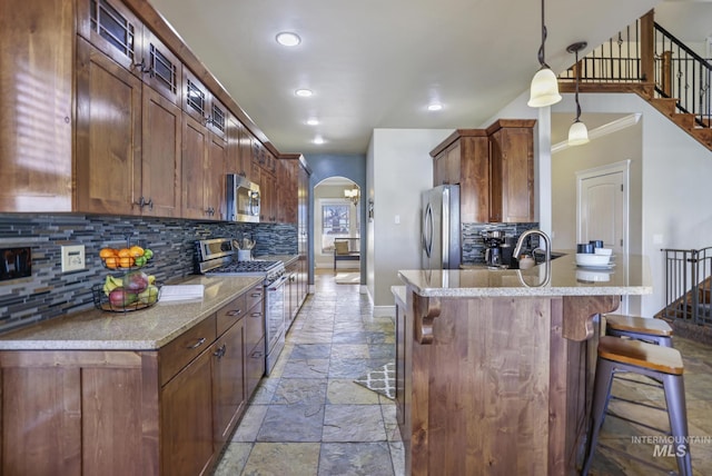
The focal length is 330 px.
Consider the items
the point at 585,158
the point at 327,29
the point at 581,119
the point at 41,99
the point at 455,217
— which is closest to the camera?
the point at 41,99

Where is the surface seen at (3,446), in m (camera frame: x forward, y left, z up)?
(1.14, 1.22, -0.72)

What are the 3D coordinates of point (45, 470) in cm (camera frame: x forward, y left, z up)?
(116, 110, -82)

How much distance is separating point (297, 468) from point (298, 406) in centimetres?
62

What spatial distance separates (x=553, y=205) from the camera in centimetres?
621

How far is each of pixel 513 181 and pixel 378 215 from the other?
2.01 m

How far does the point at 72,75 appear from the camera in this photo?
3.83ft

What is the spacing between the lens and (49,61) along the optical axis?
3.82 feet

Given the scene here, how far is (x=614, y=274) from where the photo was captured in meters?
1.65

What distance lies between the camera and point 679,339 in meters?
3.76

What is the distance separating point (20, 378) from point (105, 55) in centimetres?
126

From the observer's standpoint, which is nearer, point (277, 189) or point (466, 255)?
point (466, 255)

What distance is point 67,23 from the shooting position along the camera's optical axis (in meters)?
1.17

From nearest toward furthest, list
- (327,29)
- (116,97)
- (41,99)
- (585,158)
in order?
(41,99) < (116,97) < (327,29) < (585,158)

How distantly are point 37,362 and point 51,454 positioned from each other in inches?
13.0

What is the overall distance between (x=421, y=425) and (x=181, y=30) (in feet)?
9.84

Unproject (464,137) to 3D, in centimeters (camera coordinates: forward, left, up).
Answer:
(371, -123, 114)

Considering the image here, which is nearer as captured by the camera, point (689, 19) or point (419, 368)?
point (419, 368)

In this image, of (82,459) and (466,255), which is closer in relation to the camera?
(82,459)

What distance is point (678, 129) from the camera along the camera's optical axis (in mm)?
4086

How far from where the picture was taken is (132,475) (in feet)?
3.87

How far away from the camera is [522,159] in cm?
338

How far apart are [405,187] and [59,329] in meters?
4.25
